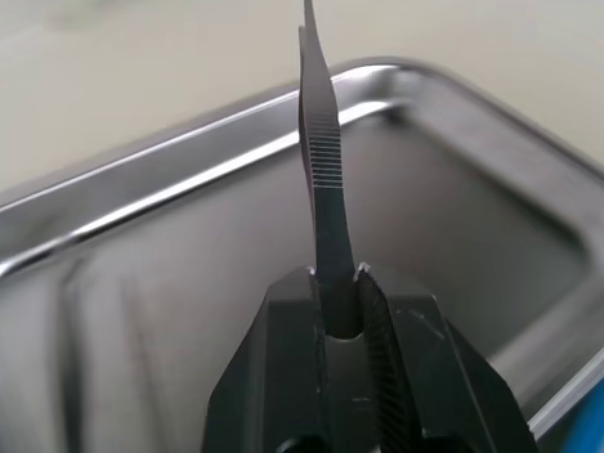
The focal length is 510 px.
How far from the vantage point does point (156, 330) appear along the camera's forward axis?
0.217 metres

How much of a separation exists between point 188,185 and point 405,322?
21.6 centimetres

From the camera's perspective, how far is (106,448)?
0.592ft

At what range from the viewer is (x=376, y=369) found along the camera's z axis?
7.8cm

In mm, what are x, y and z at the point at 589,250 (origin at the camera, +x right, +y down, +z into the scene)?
(134, 11, 239)

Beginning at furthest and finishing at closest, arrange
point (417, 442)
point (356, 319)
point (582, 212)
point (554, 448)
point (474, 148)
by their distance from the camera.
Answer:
point (474, 148), point (582, 212), point (554, 448), point (356, 319), point (417, 442)

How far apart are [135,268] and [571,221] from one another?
213mm

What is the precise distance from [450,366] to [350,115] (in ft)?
0.884

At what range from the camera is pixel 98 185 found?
0.834ft

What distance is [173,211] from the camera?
0.259 meters

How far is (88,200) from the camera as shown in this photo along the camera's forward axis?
252 mm

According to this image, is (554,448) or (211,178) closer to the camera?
(554,448)

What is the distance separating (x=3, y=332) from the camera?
20.7cm

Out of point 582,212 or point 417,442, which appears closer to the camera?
point 417,442

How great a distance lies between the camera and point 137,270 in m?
0.235

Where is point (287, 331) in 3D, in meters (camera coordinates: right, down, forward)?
(-0.002, 0.015, 0.072)

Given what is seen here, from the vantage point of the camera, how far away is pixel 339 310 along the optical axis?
0.098 metres

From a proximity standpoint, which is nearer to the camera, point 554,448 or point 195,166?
point 554,448

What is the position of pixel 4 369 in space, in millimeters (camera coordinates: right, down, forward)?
(-116, 56, 195)

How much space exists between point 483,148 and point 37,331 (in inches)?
9.79

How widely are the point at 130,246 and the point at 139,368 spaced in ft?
0.211

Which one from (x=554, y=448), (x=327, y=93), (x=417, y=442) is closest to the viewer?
(x=417, y=442)

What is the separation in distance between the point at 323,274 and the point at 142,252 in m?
0.161
